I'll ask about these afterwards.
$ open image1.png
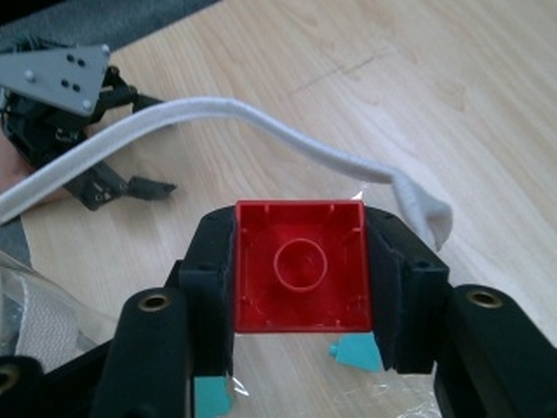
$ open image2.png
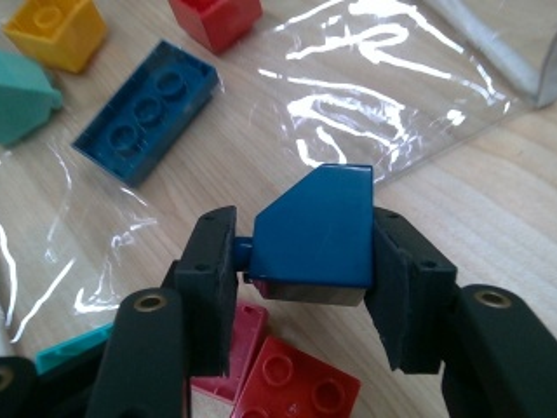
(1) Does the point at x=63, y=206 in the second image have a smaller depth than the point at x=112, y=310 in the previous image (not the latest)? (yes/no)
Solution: Yes
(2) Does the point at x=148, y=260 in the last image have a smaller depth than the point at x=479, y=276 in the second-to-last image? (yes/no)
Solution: Yes
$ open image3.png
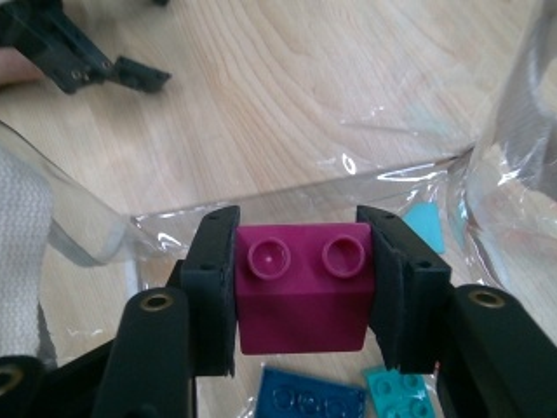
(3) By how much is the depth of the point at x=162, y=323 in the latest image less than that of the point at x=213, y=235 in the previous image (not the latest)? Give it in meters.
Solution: 0.023m
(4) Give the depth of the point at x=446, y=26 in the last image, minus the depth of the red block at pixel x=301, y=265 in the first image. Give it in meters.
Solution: 0.197m
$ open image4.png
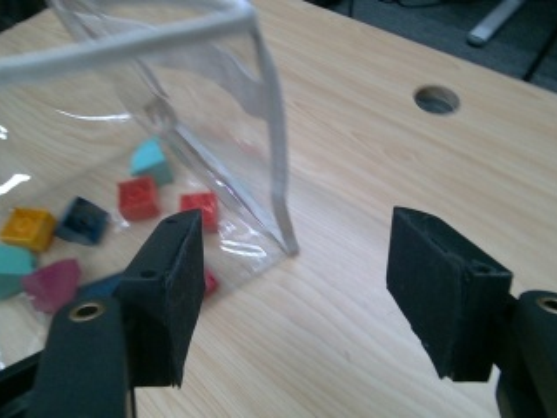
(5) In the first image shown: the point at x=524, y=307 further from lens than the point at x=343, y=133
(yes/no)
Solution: No
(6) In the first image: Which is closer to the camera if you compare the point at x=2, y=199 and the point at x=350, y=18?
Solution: The point at x=2, y=199
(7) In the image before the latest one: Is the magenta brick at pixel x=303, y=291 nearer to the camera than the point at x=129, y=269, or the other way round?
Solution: The magenta brick at pixel x=303, y=291
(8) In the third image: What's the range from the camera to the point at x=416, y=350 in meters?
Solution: 0.079m
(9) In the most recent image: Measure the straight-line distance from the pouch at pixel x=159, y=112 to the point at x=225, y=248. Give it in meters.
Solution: 0.180m
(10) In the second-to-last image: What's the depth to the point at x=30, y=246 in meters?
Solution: 0.132m
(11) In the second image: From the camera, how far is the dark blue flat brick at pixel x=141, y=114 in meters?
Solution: 0.165m
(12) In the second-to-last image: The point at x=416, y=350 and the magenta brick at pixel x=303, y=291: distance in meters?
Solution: 0.026m
